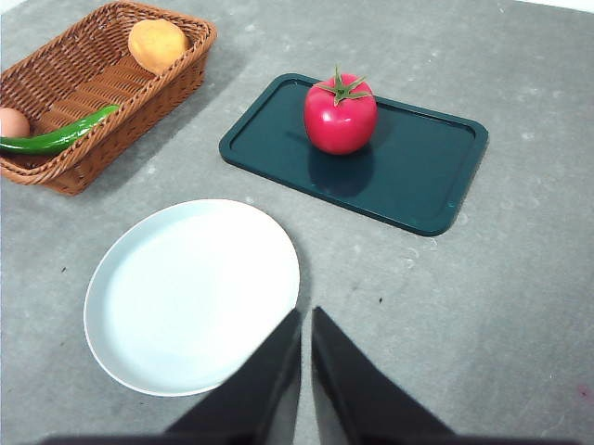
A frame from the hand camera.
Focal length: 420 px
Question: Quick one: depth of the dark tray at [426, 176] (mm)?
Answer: Around 431 mm.

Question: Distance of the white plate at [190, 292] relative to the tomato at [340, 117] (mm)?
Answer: Around 216 mm.

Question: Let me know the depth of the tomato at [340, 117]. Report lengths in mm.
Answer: Around 405 mm.

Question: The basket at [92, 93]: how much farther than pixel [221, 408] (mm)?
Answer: Around 475 mm.

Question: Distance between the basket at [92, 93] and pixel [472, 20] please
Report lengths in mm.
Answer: Around 530 mm.

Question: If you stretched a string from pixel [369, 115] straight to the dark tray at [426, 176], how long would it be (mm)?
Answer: Around 86 mm.

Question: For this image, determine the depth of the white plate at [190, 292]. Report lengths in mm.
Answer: Around 373 mm.

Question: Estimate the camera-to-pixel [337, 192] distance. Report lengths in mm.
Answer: Around 428 mm.

